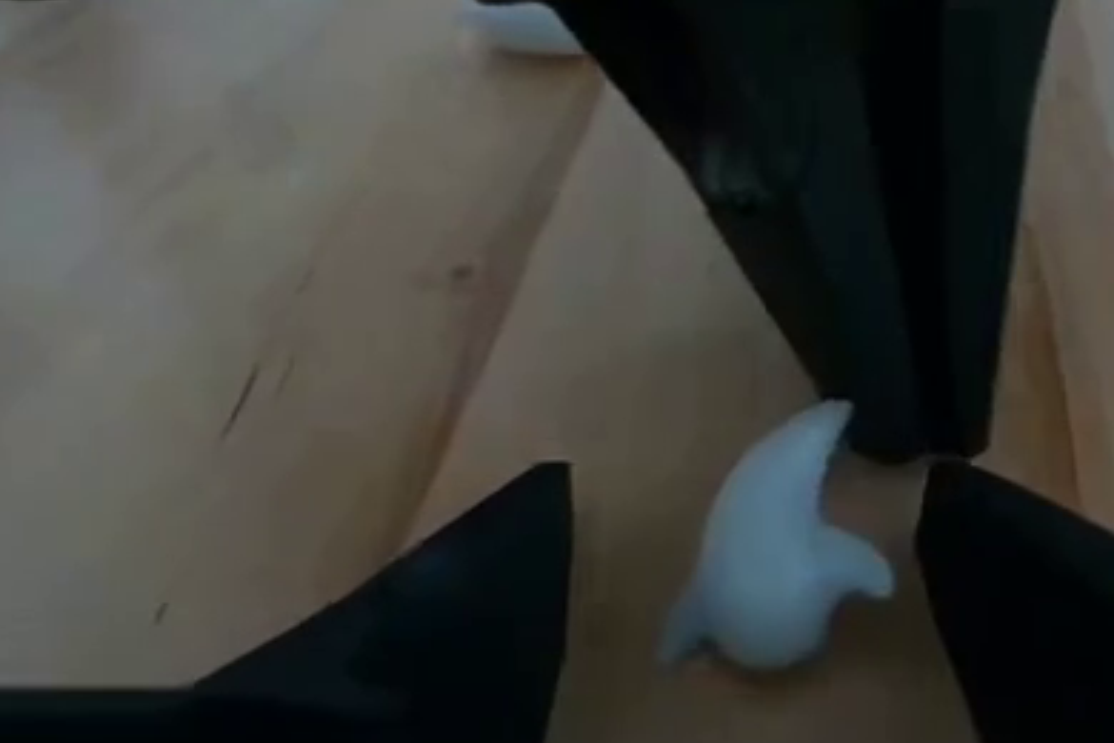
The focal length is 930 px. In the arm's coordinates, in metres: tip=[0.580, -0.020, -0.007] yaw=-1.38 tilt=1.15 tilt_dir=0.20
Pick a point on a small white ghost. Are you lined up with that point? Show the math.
Small white ghost: at (772, 572)
Spot straight below the gripper: (749, 501)
Error right in the image ≈ 0.000 m
Error up in the image ≈ -0.015 m
Image right, in the arm's axes = (cos(yaw), sin(yaw)) = (cos(-1.38), sin(-1.38)) = (0.190, -0.982)
Image up, in the arm's axes = (-sin(yaw), cos(yaw)) = (0.982, 0.190)
Move = error right × image right + error up × image up = 0.000 × (0.190, -0.982) + (-0.015) × (0.982, 0.190) = (-0.015, -0.003) m
New position = tip + move = (0.580, -0.020) + (-0.015, -0.003) = (0.565, -0.023) m
Distance to move = √((-0.015)² + (-0.003)²) = 0.015 m
Lined up (within 0.02 m)? 0.015 < 0.02, so yes
